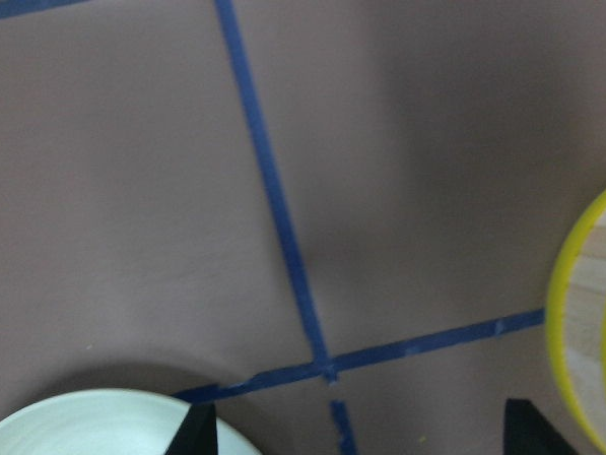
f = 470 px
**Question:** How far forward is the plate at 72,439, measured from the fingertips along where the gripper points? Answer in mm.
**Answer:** 100 mm.

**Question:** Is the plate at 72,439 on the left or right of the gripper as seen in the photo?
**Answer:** Left.

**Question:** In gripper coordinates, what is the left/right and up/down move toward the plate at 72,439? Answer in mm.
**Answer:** Left by 155 mm, then down by 65 mm.

